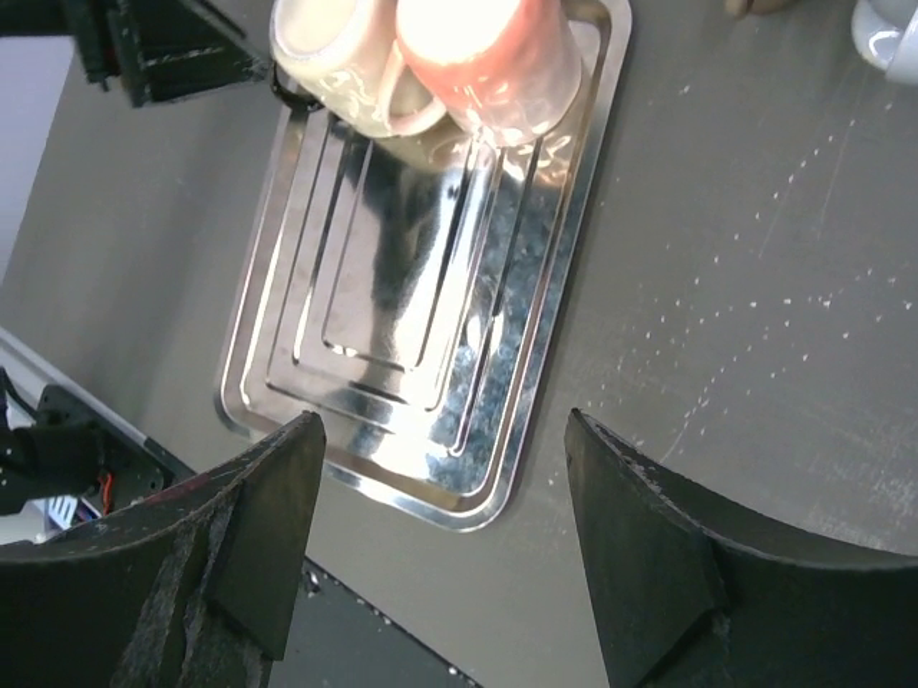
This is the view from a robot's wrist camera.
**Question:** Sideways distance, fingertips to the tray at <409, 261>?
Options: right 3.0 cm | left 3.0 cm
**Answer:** left 3.0 cm

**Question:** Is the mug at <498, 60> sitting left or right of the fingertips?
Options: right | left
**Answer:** right

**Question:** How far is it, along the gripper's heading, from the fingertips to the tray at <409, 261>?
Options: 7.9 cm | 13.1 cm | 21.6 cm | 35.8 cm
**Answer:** 21.6 cm

